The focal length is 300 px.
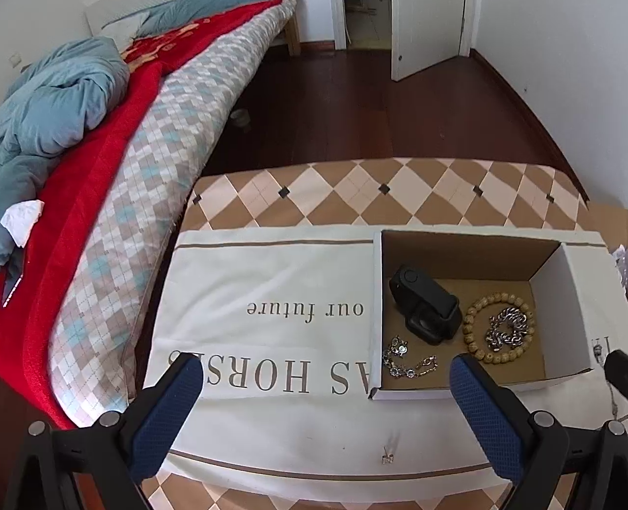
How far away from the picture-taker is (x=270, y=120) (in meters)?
1.27

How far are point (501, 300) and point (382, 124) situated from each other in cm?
109.4

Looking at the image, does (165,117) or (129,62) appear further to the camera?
(129,62)

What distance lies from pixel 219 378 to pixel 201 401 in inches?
1.16

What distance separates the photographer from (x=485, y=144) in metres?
1.05

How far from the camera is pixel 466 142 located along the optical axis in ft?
3.48

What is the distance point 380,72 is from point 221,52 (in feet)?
3.61

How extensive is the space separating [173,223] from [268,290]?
235mm

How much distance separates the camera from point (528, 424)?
0.06 meters

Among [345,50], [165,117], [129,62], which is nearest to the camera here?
[165,117]

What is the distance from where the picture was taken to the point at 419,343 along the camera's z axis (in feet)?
0.81

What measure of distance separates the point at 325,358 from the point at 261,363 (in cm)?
5.8

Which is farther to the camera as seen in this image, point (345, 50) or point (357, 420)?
point (345, 50)

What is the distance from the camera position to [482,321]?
9.73 inches

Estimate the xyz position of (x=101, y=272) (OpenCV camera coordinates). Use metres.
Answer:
(-0.277, 0.020, 0.321)

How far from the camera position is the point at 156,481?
19.7 centimetres

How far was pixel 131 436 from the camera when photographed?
0.187ft

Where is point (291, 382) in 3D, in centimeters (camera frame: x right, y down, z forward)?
(-2.0, 11.0, 24.4)

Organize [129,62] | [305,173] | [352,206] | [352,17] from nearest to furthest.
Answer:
[352,206] < [305,173] < [129,62] < [352,17]

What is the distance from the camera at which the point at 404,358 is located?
24.2cm

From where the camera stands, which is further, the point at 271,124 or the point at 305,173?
the point at 271,124

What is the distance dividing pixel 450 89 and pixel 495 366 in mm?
1574

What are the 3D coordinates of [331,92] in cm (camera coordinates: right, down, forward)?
(8.3, -82.3, 136.1)
